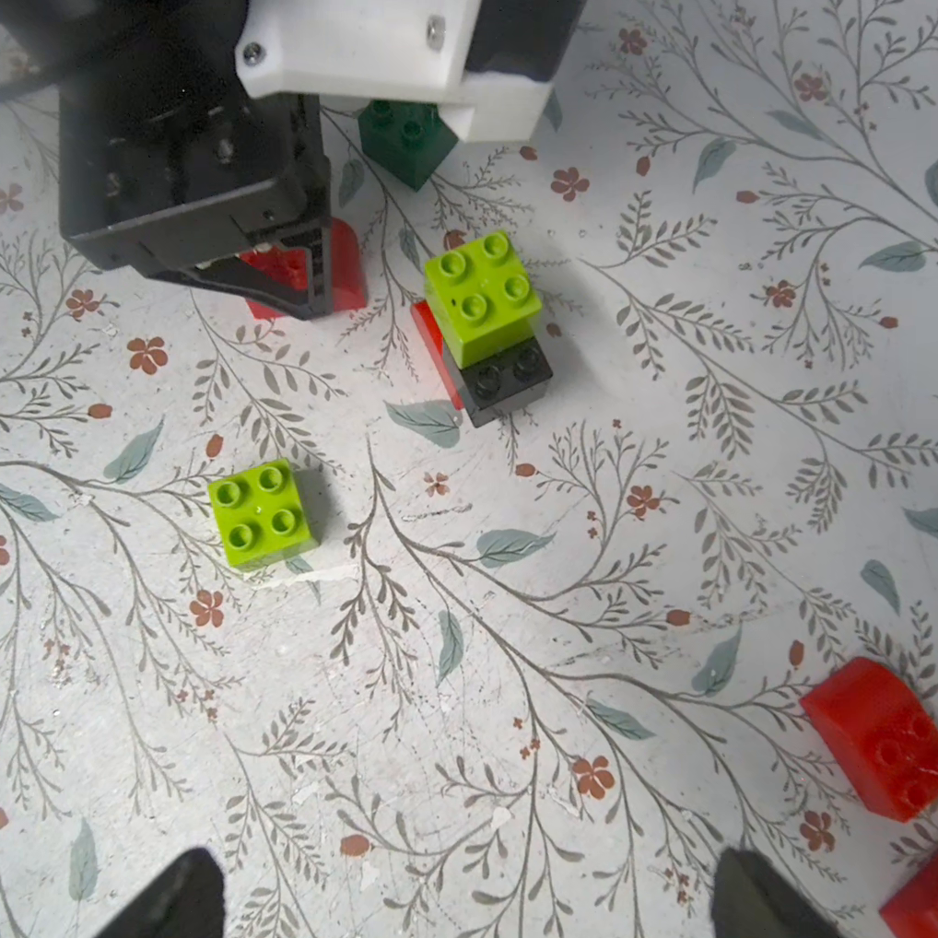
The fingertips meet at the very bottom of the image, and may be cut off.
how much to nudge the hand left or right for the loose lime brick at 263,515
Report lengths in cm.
It comes to 8.2 cm left.
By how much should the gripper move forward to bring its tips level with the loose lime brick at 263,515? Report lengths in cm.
14.9 cm forward.
